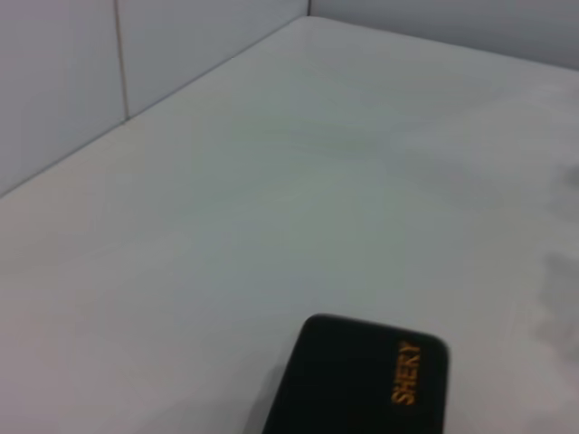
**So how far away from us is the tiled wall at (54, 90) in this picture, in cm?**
38.2 centimeters

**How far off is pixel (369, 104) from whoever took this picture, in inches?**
21.0 inches

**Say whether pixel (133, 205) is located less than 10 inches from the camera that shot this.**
No

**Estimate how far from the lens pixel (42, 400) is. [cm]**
25.1 centimeters

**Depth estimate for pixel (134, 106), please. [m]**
0.468 meters

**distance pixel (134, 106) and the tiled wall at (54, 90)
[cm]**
9.2 centimeters

